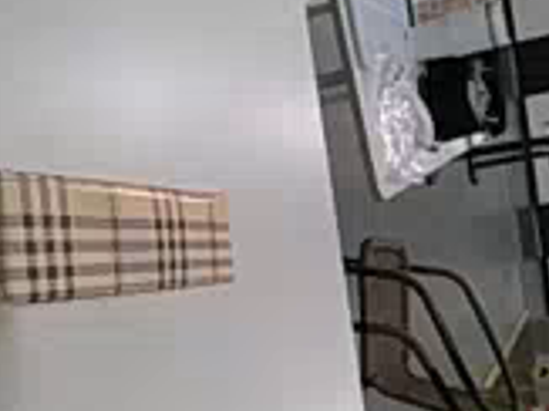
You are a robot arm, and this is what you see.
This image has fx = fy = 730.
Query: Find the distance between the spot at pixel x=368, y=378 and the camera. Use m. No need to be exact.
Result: 1.89m.
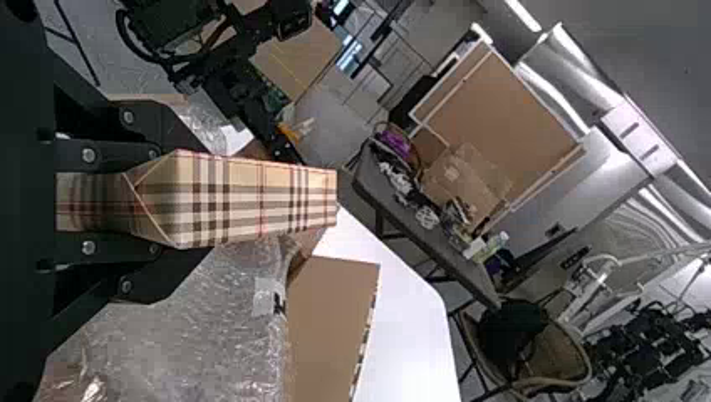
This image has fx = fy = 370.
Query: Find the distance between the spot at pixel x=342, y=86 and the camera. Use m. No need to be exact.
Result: 5.30m.
